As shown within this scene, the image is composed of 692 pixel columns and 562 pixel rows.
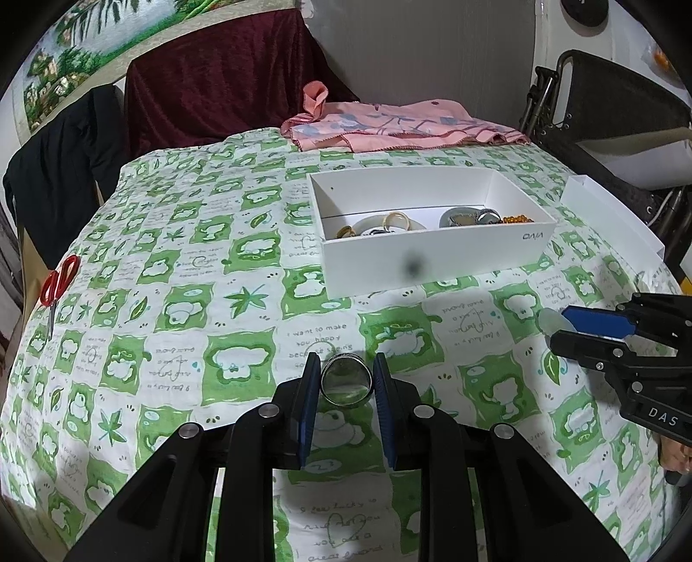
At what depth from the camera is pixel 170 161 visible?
0.398 m

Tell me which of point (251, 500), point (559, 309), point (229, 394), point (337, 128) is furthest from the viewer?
point (337, 128)

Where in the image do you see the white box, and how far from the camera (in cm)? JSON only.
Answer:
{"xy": [437, 255], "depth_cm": 15.8}

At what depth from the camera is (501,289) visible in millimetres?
171

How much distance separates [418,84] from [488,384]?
2.698 feet

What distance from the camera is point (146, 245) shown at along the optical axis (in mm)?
220

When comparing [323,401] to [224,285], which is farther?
[224,285]

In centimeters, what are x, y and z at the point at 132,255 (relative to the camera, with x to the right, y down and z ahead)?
(-22.6, -4.1, 21.0)

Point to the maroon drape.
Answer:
(225,73)

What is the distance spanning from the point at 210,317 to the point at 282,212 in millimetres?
124

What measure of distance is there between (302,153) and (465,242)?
0.286 metres

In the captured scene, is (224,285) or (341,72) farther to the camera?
(341,72)

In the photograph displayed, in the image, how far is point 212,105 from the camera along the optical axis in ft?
1.307

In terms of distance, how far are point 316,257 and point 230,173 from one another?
23.2 cm

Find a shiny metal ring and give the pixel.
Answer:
[346, 380]

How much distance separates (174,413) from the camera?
11.4cm

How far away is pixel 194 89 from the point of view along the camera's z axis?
35.9cm

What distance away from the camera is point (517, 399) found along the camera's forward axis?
0.117 meters

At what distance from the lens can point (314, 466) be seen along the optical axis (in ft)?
0.338

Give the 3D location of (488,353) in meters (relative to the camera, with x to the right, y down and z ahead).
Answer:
(0.083, 0.035, 0.138)
